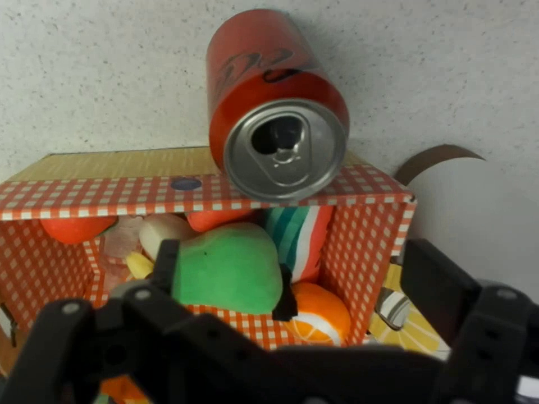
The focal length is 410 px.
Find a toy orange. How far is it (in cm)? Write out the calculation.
Pixel: (322, 310)
Endpoints: (296, 310), (350, 321)
Span in pixels = sqrt((350 - 296)**2 + (321 - 310)**2) = 55 px
Physical span ~ 4.2 cm
Distance from the camera = focal length * physical span / span in pixels = 410 * 4.2 / 55 = 31.3 cm
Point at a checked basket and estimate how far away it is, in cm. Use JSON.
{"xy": [100, 198], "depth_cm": 24.0}
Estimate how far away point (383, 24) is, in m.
0.259
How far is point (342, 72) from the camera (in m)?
0.278
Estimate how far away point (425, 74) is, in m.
0.280
